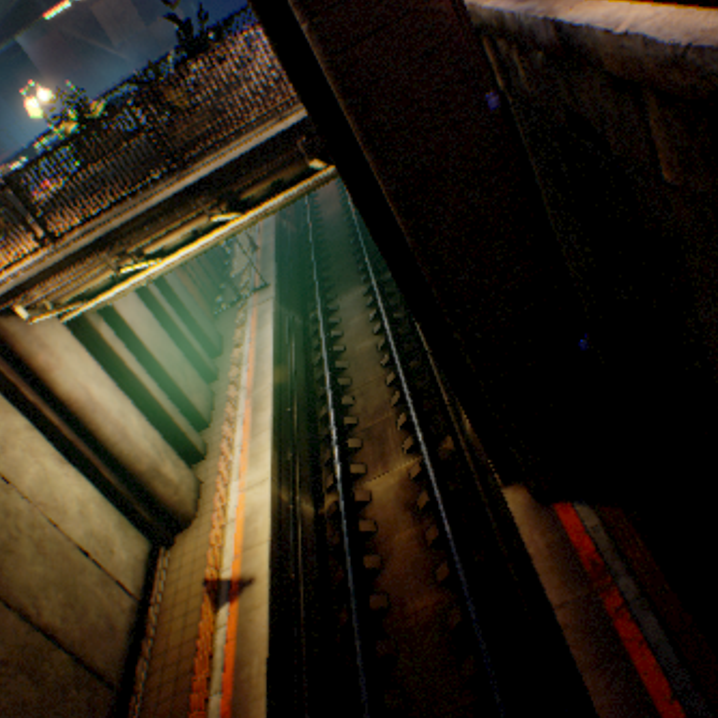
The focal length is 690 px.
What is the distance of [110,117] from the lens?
431 inches

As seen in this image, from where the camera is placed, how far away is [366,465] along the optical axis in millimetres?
15631

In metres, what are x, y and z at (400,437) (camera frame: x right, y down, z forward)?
(0.99, 1.91, 15.85)

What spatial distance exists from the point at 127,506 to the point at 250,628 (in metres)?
4.14

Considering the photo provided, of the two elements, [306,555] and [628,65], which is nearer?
[628,65]

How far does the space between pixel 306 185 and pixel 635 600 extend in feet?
30.5

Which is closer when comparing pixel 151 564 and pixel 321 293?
pixel 151 564

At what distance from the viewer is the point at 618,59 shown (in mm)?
5633

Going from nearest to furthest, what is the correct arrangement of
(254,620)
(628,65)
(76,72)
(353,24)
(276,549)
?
1. (628,65)
2. (353,24)
3. (254,620)
4. (276,549)
5. (76,72)

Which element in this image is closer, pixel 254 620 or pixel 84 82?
pixel 254 620

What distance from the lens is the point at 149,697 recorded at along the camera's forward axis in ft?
36.8

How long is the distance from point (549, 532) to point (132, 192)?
8425 millimetres

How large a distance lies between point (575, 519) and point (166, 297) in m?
14.5

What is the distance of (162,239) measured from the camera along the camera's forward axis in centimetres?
1302

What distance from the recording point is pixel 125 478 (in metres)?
14.0

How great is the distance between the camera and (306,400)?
19392mm

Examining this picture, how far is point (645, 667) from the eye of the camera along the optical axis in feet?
25.1

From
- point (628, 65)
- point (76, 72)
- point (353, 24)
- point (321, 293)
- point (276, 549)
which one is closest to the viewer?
point (628, 65)

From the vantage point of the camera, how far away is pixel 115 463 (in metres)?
13.8

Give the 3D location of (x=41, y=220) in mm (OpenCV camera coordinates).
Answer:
(-5086, -2142, 11546)

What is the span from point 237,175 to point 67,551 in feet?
23.0

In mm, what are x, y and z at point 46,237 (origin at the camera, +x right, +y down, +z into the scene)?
(-5159, -1920, 11840)

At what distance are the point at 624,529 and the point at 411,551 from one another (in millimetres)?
4550
